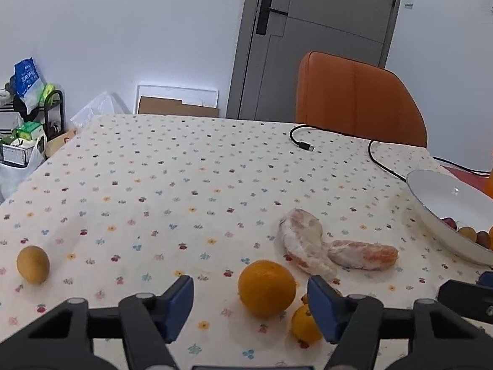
Now find how far the white plate at column 441, row 197 is from the small yellow fruit at column 32, row 260.
[A] 11 in
[B] 20 in
[C] 3 in
[D] 6 in
[B] 20 in
Does the orange at column 266, row 284 measure wider than 0.83 in across?
[A] No
[B] Yes
[B] Yes
Give me the range from the camera to the small yellow fruit at column 32, row 260.
[A] 7 in
[B] 15 in
[A] 7 in
Range to the white plate at column 441, row 197?
[A] 35 in
[B] 16 in
[B] 16 in
